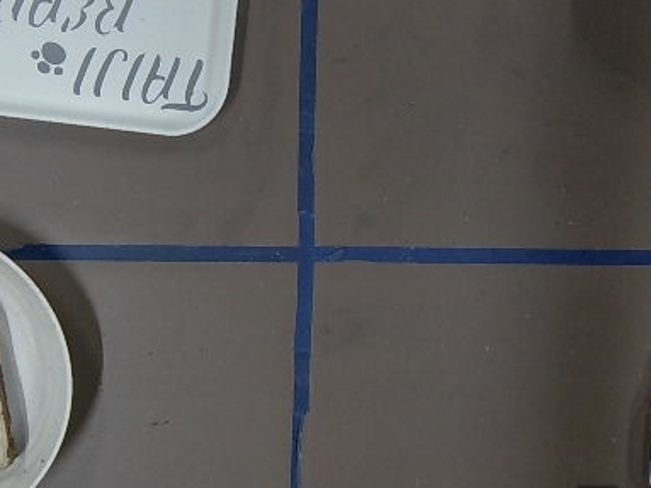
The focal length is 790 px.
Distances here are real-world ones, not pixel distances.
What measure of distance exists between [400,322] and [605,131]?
0.575ft

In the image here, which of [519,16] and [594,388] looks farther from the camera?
[594,388]

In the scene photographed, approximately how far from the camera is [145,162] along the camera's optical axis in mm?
478

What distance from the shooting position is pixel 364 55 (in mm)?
484

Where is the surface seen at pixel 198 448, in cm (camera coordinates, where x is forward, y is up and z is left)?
(50.5, -13.0, 8.2)

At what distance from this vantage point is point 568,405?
1.730 ft

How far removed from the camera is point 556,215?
1.674ft

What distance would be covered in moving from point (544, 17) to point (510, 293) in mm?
172

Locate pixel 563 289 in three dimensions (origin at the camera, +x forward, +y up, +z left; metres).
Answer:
(0.517, -0.029, -0.151)

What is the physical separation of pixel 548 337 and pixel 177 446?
0.811 feet

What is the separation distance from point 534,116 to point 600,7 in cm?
7.7

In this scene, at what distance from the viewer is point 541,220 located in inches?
20.06

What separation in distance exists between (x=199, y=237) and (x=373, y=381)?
5.67 inches

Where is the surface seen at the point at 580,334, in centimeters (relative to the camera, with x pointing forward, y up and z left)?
(52.2, -5.8, -16.3)

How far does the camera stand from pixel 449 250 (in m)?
0.506

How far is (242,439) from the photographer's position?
0.507m

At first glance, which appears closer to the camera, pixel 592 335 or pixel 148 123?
pixel 148 123

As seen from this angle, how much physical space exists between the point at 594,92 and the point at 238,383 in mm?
288

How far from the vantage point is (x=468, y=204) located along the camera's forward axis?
19.81 inches

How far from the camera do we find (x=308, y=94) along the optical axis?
19.05 inches
